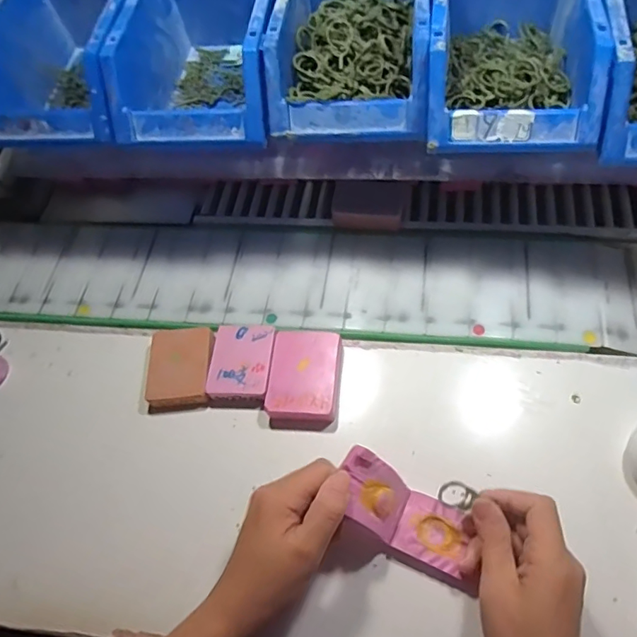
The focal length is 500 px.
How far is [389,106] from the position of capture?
390 millimetres

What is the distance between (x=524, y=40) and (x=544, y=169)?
0.130m

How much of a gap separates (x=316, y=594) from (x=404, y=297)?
262 mm

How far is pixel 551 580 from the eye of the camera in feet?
0.897

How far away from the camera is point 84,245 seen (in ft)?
1.851

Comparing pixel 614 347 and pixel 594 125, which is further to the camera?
pixel 614 347

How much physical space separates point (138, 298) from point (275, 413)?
194mm

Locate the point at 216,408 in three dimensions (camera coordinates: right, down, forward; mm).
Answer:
(-89, 81, 445)

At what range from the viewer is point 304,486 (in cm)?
32.4

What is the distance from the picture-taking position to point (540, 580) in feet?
0.906

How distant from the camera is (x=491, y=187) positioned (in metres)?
0.524

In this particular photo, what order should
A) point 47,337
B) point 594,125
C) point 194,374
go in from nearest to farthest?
point 594,125 → point 194,374 → point 47,337

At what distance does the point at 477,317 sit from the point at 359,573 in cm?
23.7

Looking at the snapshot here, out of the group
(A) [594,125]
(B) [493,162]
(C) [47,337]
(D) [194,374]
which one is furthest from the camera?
(C) [47,337]

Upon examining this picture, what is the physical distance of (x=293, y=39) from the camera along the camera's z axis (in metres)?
0.420

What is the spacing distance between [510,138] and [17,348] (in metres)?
0.485

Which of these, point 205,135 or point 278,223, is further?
point 278,223

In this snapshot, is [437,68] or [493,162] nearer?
[437,68]

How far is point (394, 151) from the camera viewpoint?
0.424m

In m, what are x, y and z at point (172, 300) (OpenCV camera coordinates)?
(-0.140, -0.015, 0.501)

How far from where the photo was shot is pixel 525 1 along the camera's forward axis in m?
0.443

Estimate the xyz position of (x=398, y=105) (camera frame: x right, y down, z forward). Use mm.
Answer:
(62, -161, 389)

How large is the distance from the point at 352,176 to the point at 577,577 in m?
0.336
